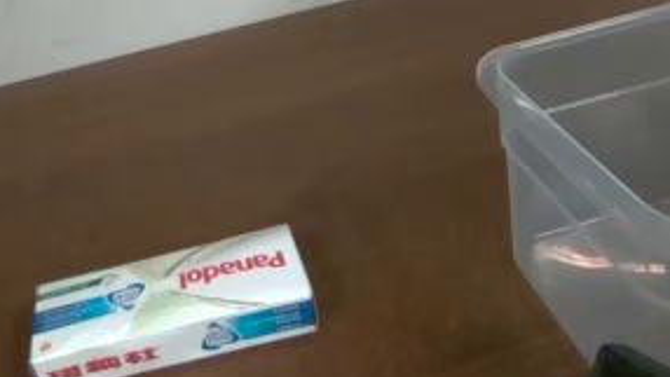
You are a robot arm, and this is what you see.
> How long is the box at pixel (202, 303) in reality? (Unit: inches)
4.8
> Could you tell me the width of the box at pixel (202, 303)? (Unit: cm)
4.8
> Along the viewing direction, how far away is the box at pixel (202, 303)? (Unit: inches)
12.8
